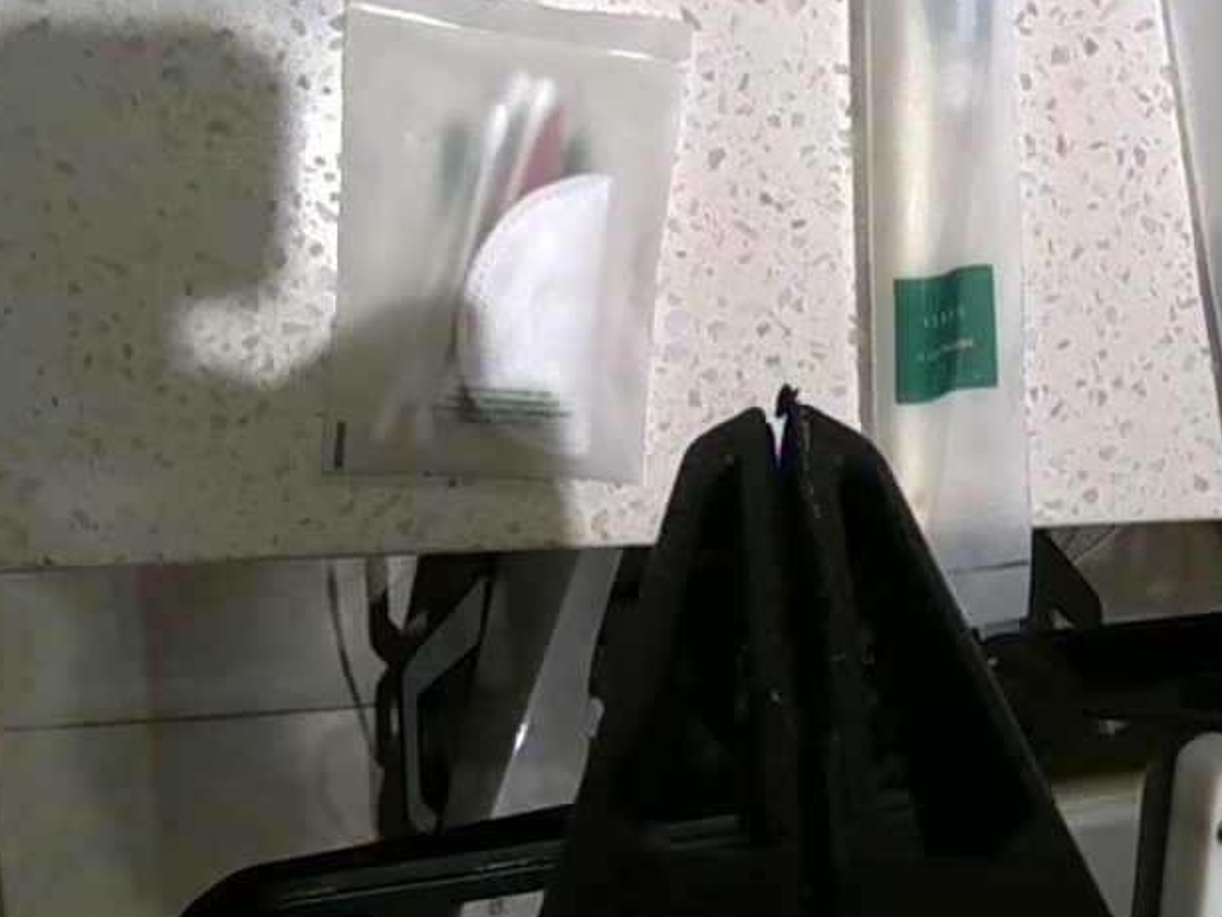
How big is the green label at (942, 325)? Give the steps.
Real span ≈ 2.6 cm
Opposite edges: (940, 276), (946, 391)
Apparent span = √((946 - 940)² + (391 - 276)²) = 115 px
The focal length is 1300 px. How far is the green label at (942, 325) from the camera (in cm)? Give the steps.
Depth = focal length · real span / apparent span = 1300 · 2.6 / 115 = 29.4 cm
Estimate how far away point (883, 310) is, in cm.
28.7
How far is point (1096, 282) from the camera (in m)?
0.312
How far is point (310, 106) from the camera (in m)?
0.254
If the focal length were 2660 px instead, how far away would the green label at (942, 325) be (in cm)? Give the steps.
Depth = focal length · real span / apparent span = 2660 · 2.6 / 115 = 60.1 cm
